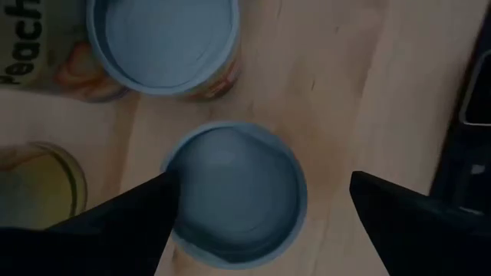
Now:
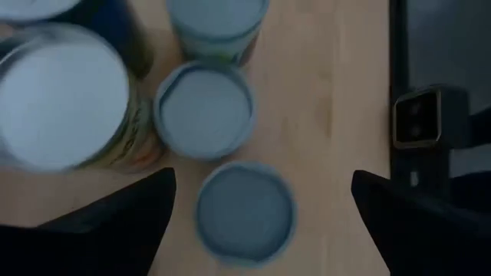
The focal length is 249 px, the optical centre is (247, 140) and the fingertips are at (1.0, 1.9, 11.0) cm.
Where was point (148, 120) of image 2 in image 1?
[78, 26]
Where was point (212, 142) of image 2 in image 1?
[171, 74]
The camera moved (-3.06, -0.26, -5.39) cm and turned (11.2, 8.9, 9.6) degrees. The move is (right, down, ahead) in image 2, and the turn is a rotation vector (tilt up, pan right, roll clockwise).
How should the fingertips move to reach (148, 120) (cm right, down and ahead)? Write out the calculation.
In image 1: (78, 26)
Lens distortion: small
Corrected for the turn = (78, 26) rotated by (-11.2, -8.9, -9.6) degrees = (13, 104)
Disparity in x = 13 − 148 = -135 px
Pixels from centre = 13 − 247 = -234 px
Depth = (focal length × move right − pixels from centre × move ahead) / disparity = (249 × (-3.06) − (-234) × (-5.39)) / (-135) = (-761.94 − 1261.26) / (-135) = -2023.2 / (-135) = 15.0 cm
Right of the camera = (x − centre x) × depth / focal length = (148 − 247) × 15.0 / 249 = -6.0 cm
Down from the camera = (y − centre y) × depth / focal length = (120 − 140) × 15.0 / 249 = -1.2 cm
Offset = (right, down, depth) − fingertips = (-6.0, -1.2, 15.0) − (1.0, 1.9, 11.0) = (-7.0, -3.1, 4.0) cm
Between the fingers? no
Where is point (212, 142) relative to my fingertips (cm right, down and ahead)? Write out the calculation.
In image 1: (171, 74)
Lens distortion: small
Corrected for the turn = (171, 74) rotated by (-11.2, -8.9, -9.6) degrees = (123, 139)
Disparity in x = 123 − 212 = -89 px
Pixels from centre = 123 − 247 = -124 px
Depth = (focal length × move right − pixels from centre × move ahead) / disparity = (249 × (-3.06) − (-124) × (-5.39)) / (-89) = (-761.94 − 668.36) / (-89) = -1430.3 / (-89) = 16.1 cm
Right of the camera = (x − centre x) × depth / focal length = (212 − 247) × 16.1 / 249 = -2.3 cm
Down from the camera = (y − centre y) × depth / focal length = (142 − 140) × 16.1 / 249 = 0.1 cm
Offset = (right, down, depth) − fingertips = (-2.3, 0.1, 16.1) − (1.0, 1.9, 11.0) = (-3.3, -1.8, 5.1) cm
Between the fingers? no
